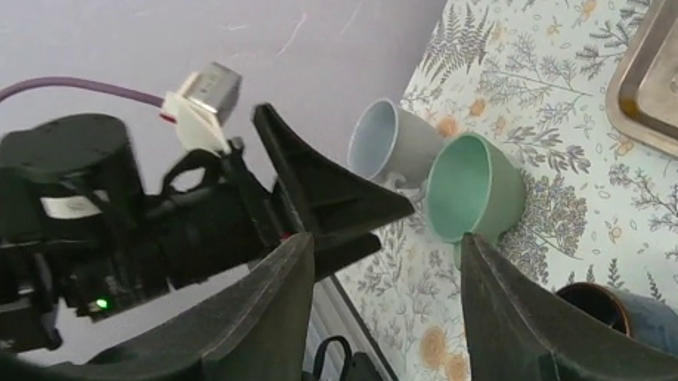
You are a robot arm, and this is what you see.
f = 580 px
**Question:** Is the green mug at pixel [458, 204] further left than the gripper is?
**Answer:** No.

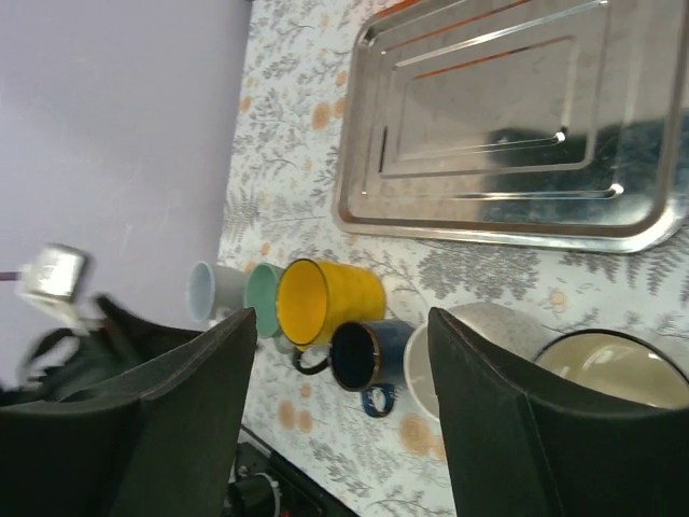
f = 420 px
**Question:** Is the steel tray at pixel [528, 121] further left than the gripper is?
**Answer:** No.

